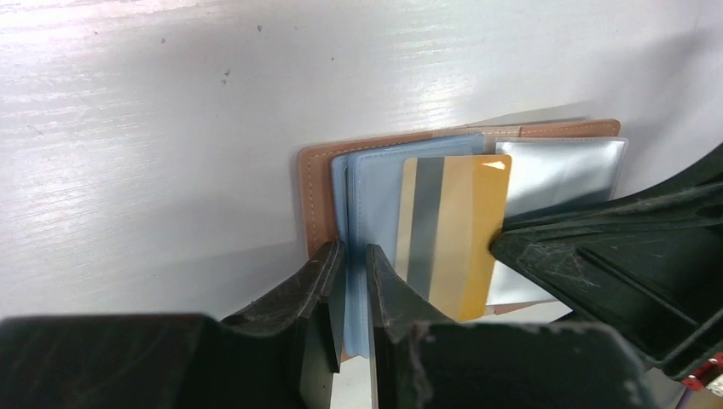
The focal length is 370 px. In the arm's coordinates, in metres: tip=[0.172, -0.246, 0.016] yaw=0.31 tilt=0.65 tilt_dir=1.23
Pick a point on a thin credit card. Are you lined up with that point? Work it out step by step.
Thin credit card: pixel (453, 185)
Going straight down, the gripper lands at: (346, 239)
Error right in the picture: about 0.045 m
Error up in the picture: about 0.022 m
Picture right, in the arm's axes = (cos(yaw), sin(yaw)) = (cos(0.31), sin(0.31)) = (0.952, 0.305)
Picture up, in the arm's axes = (-sin(yaw), cos(yaw)) = (-0.305, 0.952)
Move = error right * picture right + error up * picture up = 0.045 * (0.952, 0.305) + 0.022 * (-0.305, 0.952) = (0.036, 0.035) m
Target = tip + move = (0.172, -0.246) + (0.036, 0.035) = (0.208, -0.211) m
Distance to move = sqrt(0.036^2 + 0.035^2) = 0.050 m
Lined up (within 0.02 m)? 0.050 >= 0.02, so no
